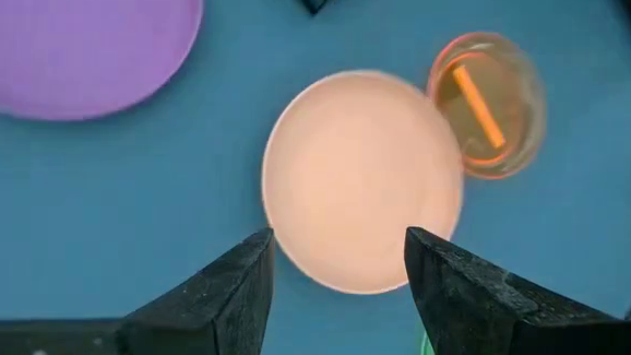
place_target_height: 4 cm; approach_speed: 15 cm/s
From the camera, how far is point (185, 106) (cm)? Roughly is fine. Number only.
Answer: 29
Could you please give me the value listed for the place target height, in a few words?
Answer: 4 cm
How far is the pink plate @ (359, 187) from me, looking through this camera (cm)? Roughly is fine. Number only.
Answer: 33
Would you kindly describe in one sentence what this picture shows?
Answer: Seen between two black gripper fingers, a pale pink plate sits on a blue surface, with a purple plate at the upper left and a clear round container holding an orange stick at the upper right.
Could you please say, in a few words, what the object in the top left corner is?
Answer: A purple plate
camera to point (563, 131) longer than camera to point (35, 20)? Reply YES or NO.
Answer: YES
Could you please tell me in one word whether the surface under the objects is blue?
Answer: Yes
